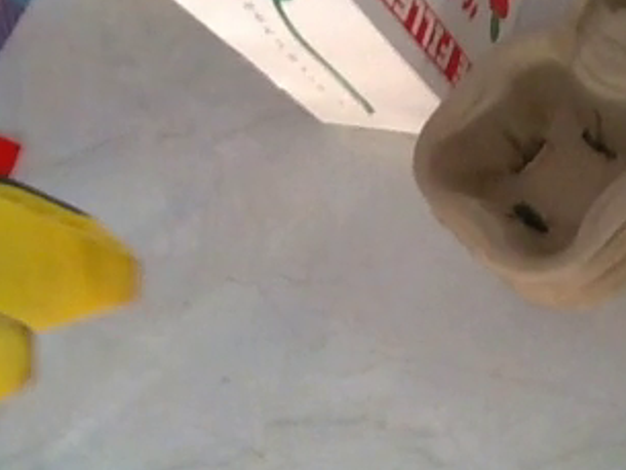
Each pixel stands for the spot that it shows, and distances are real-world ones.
The distance separating point column 230, row 364 and point column 444, row 442 is roughly 14.7cm.
As far as I can tell, point column 58, row 339 is 58.0cm from the camera.
Along the camera's viewing axis, point column 415, row 335 is 43.9cm out.
From the lens, point column 294, row 62 is about 42.3cm away.
Point column 444, row 442 has a depth from the camera of 41.1cm.
In camera coordinates, point column 390, row 249 has a depth of 46.5cm.
